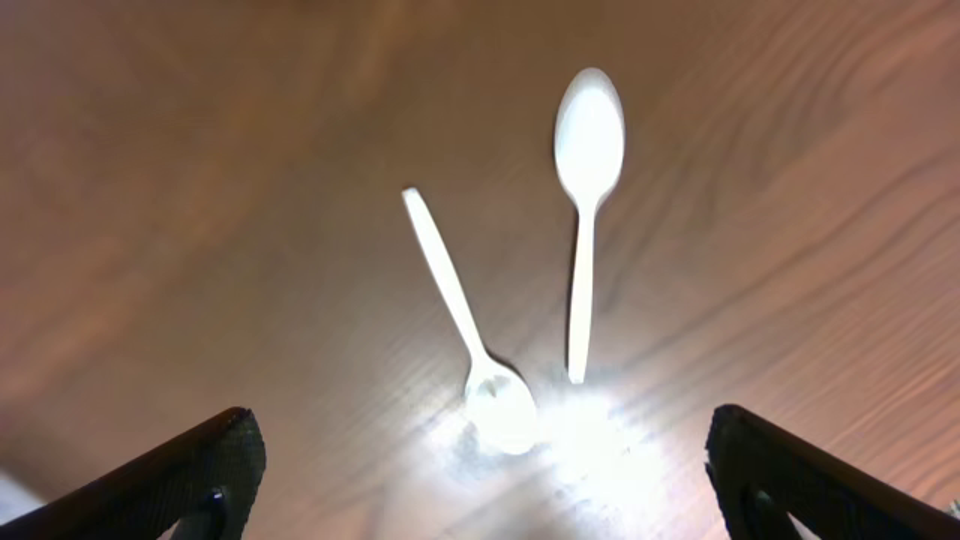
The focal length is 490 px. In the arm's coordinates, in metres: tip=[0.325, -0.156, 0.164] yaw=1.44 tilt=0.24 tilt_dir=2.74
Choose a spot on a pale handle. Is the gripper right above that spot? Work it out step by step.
Pale handle: at (428, 234)
Spot straight below the gripper: (455, 267)
Offset right in the image: about -0.015 m
Offset up in the image: about 0.018 m
Image right, in the arm's axes = (cos(yaw), sin(yaw)) = (cos(1.44), sin(1.44)) = (0.130, 0.991)
Image up, in the arm's axes = (-sin(yaw), cos(yaw)) = (-0.991, 0.130)
Move = offset right * image right + offset up * image up = -0.015 * (0.130, 0.991) + 0.018 * (-0.991, 0.130) = (-0.020, -0.013) m
Goal = tip + move = (0.325, -0.156) + (-0.020, -0.013) = (0.305, -0.169) m
Length of the move = sqrt((-0.020)^2 + (-0.013)^2) = 0.024 m
Lined up (within 0.02 m)? 0.024 >= 0.02, so no
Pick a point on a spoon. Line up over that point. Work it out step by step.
Spoon: at (588, 135)
Spot straight below the gripper: (455, 267)
Offset right in the image: about 0.071 m
Offset up in the image: about 0.071 m
Image right, in the arm's axes = (cos(yaw), sin(yaw)) = (cos(1.44), sin(1.44)) = (0.130, 0.991)
Image up, in the arm's axes = (-sin(yaw), cos(yaw)) = (-0.991, 0.130)
Move = offset right * image right + offset up * image up = 0.071 * (0.130, 0.991) + 0.071 * (-0.991, 0.130) = (-0.061, 0.080) m
Goal = tip + move = (0.325, -0.156) + (-0.061, 0.080) = (0.264, -0.076) m
Length of the move = sqrt((-0.061)^2 + 0.080^2) = 0.101 m
Lined up before moving (within 0.02 m)? 0.101 >= 0.02, so no
